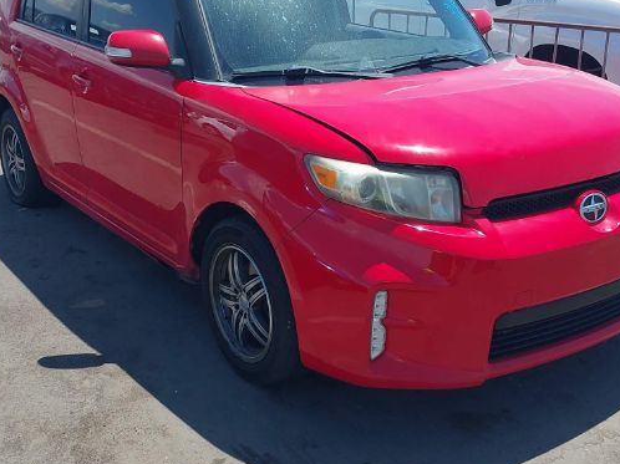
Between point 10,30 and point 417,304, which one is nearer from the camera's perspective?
point 417,304

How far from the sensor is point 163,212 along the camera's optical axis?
4280mm

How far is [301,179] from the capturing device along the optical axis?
3.29 m

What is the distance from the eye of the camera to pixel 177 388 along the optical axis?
388 cm

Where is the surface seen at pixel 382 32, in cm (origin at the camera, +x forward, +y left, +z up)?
(441, -38, 105)

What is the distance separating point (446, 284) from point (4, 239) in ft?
12.4

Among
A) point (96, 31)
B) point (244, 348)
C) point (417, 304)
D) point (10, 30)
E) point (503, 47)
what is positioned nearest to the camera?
point (417, 304)

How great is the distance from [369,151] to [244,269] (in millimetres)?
931

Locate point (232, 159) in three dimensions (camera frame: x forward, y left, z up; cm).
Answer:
(363, 34, 31)

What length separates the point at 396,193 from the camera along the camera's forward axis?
10.4 feet

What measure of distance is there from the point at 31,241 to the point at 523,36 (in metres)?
4.69

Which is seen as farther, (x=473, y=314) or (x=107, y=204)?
(x=107, y=204)

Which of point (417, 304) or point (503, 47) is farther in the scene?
point (503, 47)

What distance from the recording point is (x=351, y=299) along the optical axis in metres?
3.17

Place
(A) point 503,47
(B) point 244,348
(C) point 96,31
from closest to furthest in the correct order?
(B) point 244,348
(C) point 96,31
(A) point 503,47

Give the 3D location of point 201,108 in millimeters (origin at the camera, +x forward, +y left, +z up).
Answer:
(3813, 496, 562)

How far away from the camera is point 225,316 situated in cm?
399

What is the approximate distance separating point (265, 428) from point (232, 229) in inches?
34.0

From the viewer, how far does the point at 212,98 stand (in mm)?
3772

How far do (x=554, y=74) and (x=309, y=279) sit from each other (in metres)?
1.79

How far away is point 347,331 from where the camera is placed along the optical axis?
323 centimetres

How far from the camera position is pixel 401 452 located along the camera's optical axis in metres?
3.41

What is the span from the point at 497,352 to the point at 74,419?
1.82 metres
